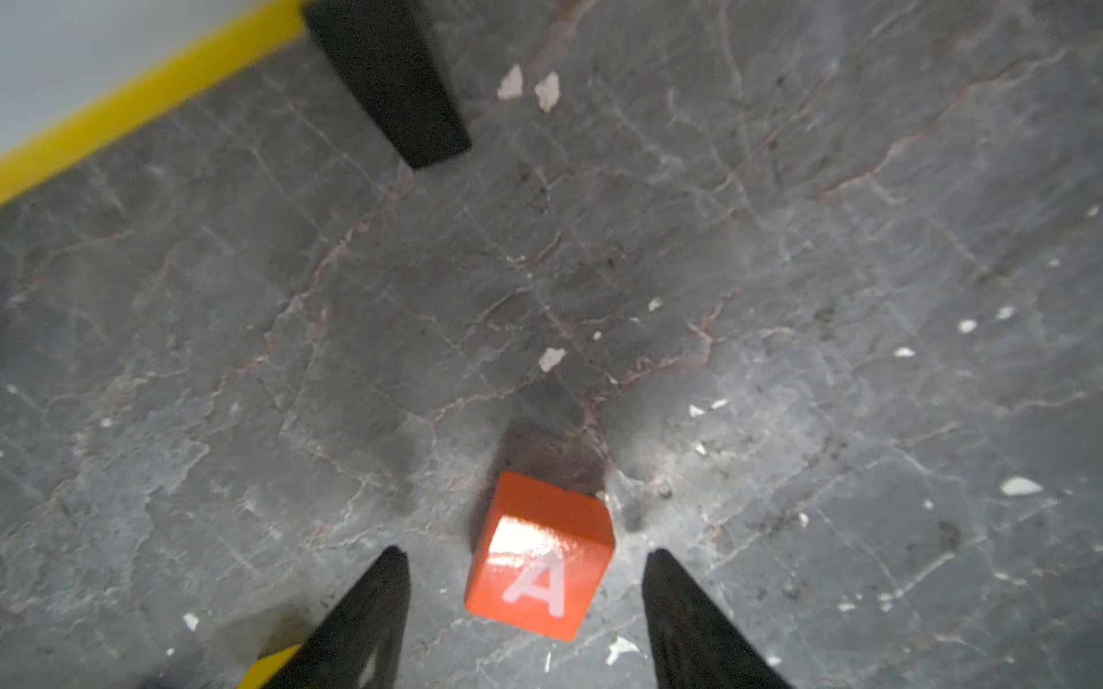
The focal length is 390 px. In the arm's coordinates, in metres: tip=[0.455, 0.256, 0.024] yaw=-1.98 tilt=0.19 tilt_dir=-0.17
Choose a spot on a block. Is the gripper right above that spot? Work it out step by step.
Block: pixel (539, 561)
Going straight down, the gripper lands at: (534, 564)
Error right in the image ≈ 0.002 m
Error up in the image ≈ 0.003 m
Image right, in the arm's axes = (cos(yaw), sin(yaw)) = (cos(-1.98), sin(-1.98)) = (-0.398, -0.917)
Image up, in the arm's axes = (-sin(yaw), cos(yaw)) = (0.917, -0.398)
Move = error right · image right + error up · image up = 0.002 · (-0.398, -0.917) + 0.003 · (0.917, -0.398) = (0.002, -0.003) m
Goal = tip + move = (0.455, 0.256) + (0.002, -0.003) = (0.457, 0.253) m
Length of the move = √(0.002² + (-0.003)²) = 0.004 m
Lined up (within 0.02 m)? 0.004 < 0.02, so yes
